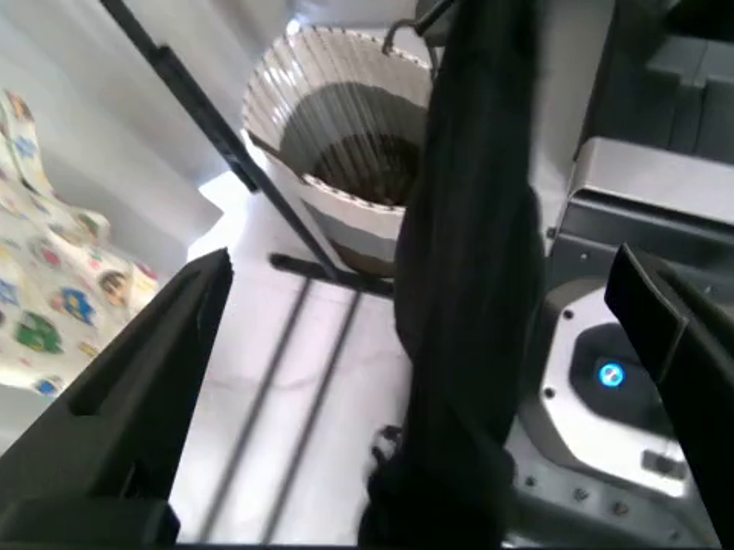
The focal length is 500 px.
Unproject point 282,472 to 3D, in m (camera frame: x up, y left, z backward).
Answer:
(-0.429, 0.180, -1.079)

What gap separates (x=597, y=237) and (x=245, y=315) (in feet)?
3.207

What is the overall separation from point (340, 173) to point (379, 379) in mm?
531

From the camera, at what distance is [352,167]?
1291mm

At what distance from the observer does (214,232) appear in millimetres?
1356

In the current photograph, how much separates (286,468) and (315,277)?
1.479ft

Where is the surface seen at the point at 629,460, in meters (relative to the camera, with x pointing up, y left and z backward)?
(-0.130, -0.184, -0.341)

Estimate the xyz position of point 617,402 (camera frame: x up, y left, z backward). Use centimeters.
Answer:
(-9.4, -18.3, -35.7)

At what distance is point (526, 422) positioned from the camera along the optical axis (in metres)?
0.366

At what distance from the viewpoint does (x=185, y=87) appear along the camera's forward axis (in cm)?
68.4

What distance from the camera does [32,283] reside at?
0.495 metres

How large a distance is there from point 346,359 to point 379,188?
443 mm

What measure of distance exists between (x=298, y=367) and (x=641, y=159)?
91.9 centimetres

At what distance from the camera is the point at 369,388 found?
3.695 feet

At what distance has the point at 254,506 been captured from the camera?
1063 mm

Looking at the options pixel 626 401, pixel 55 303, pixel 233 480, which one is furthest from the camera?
pixel 233 480

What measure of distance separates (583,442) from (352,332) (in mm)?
857

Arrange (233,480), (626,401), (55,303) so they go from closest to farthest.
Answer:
(626,401), (55,303), (233,480)

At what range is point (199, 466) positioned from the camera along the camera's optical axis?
44.00 inches

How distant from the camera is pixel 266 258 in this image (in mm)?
1292

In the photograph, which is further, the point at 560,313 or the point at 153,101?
the point at 153,101

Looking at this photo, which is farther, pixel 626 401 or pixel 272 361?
pixel 272 361
